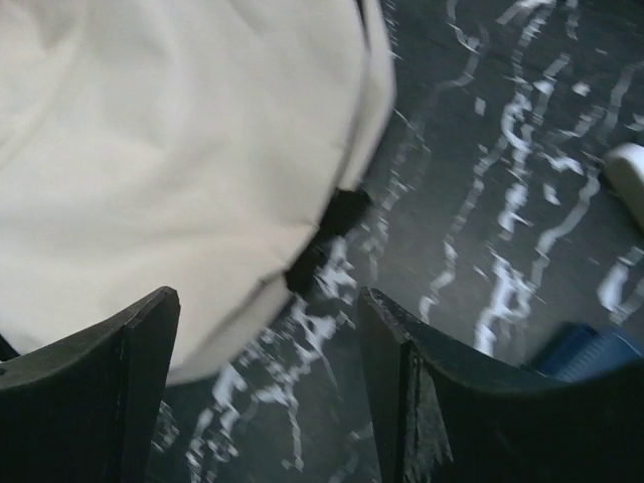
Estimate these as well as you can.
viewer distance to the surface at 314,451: 10.6 inches
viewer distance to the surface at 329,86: 8.7 inches
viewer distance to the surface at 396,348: 3.9 inches
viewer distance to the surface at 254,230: 9.5 inches
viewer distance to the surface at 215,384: 11.0 inches
